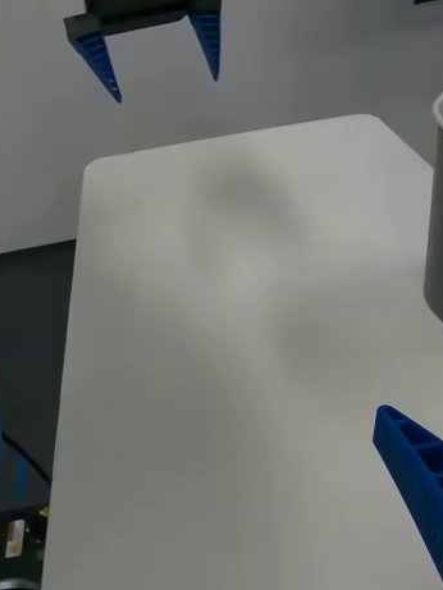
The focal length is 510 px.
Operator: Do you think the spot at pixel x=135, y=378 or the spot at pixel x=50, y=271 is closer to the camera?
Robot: spot at pixel x=135, y=378
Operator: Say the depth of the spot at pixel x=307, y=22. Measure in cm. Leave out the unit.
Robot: 174.7
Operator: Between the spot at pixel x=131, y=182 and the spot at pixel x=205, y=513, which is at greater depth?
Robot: spot at pixel x=131, y=182
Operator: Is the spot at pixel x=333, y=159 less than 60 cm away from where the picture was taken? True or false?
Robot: false
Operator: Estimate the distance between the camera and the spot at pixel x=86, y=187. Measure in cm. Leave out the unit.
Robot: 92.4
